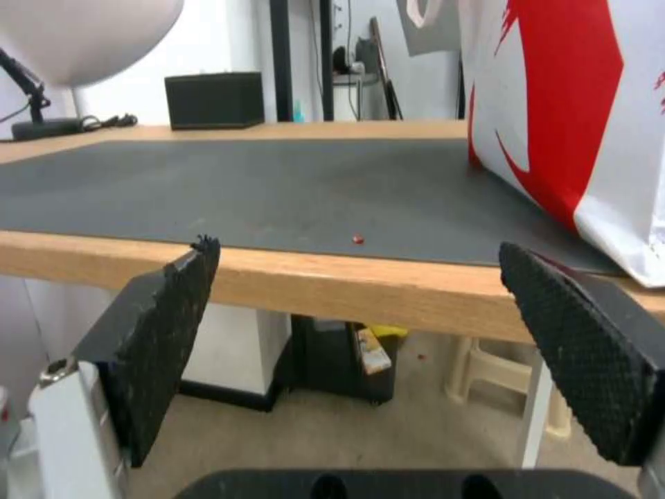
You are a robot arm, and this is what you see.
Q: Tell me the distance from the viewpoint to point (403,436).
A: ~112.3 centimeters
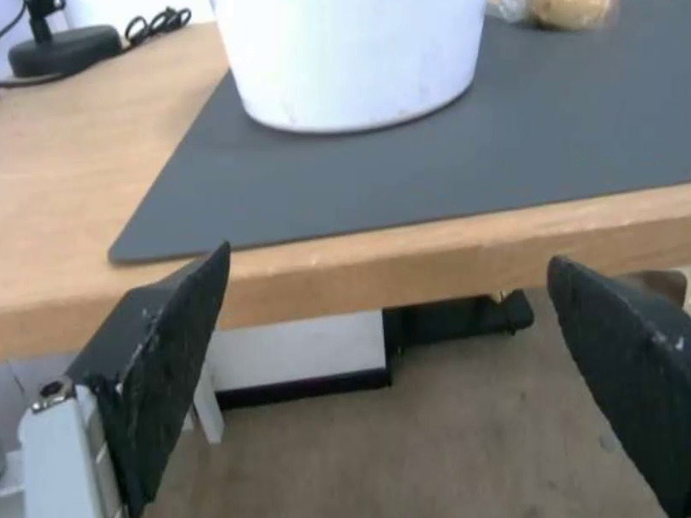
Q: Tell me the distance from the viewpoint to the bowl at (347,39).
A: ~24.8 centimeters
